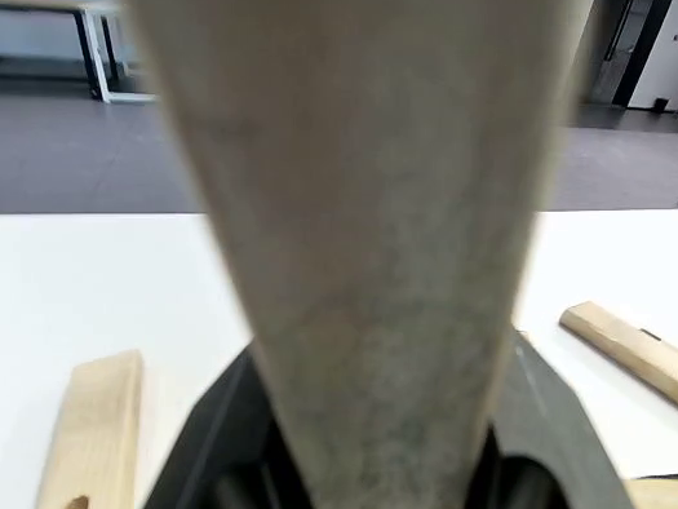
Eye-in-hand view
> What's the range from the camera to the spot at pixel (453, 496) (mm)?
59 millimeters.
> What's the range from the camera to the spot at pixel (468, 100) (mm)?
39 millimeters.
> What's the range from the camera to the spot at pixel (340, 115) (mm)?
40 millimeters.
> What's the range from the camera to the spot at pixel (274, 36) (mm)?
38 millimeters.
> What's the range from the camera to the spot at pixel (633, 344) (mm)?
322 millimeters.
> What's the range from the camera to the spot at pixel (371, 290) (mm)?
49 millimeters.
